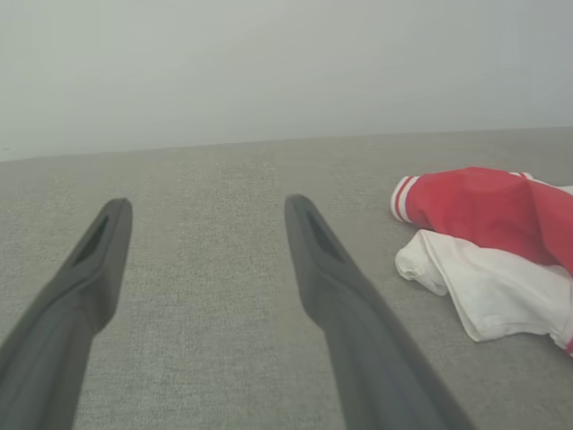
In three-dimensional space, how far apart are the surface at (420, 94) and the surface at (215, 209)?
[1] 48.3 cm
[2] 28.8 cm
1
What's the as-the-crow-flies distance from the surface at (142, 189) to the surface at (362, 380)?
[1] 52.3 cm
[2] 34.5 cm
2
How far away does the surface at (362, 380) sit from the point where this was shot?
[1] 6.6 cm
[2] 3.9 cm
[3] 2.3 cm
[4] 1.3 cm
1
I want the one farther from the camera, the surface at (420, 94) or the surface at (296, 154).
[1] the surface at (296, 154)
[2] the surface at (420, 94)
2
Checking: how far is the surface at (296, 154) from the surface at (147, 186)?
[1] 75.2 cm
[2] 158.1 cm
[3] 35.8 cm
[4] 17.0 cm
4
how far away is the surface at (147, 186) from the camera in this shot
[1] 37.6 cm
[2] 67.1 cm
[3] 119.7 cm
1
